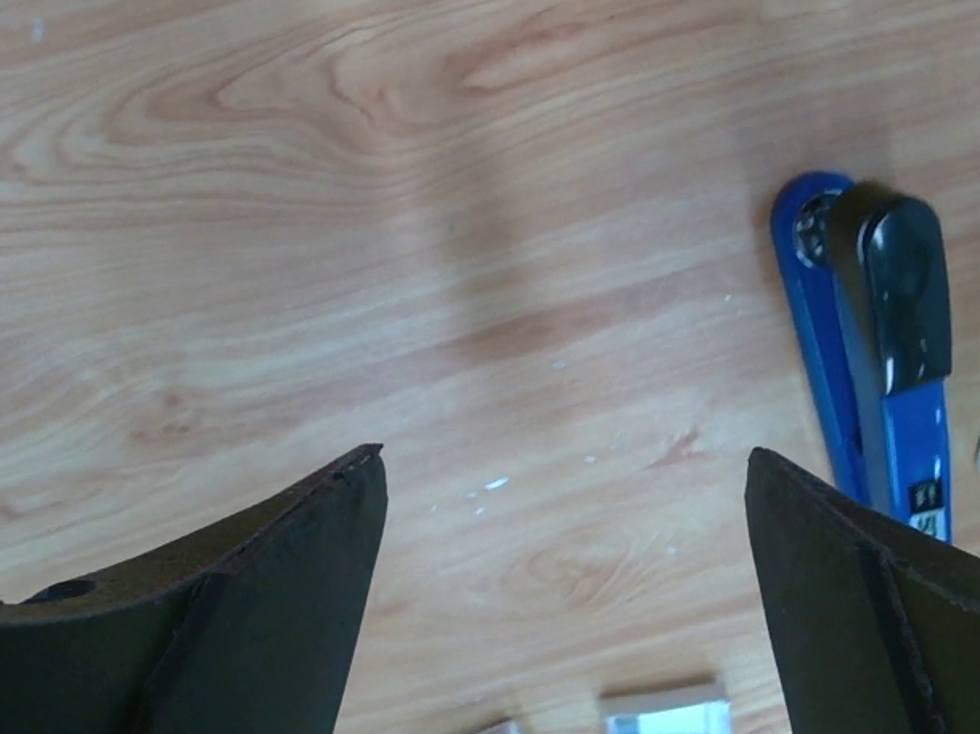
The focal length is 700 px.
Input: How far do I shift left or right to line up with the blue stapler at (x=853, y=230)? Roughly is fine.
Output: 9 cm to the right
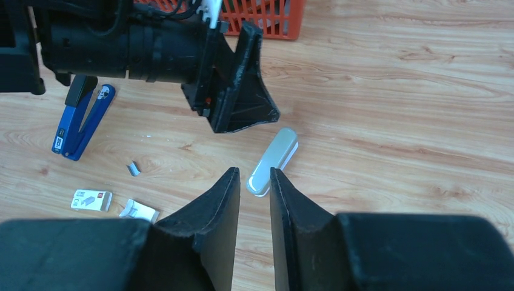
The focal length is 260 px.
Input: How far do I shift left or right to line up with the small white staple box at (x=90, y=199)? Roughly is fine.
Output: 25 cm to the left
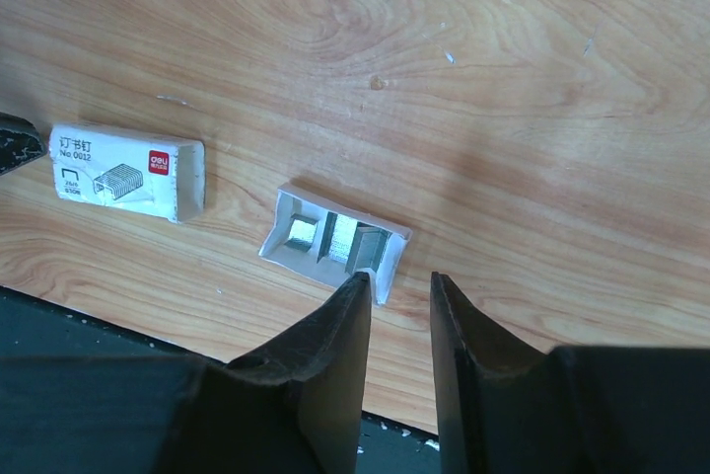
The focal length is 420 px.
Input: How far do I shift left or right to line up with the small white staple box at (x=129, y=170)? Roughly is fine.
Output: 10 cm to the left
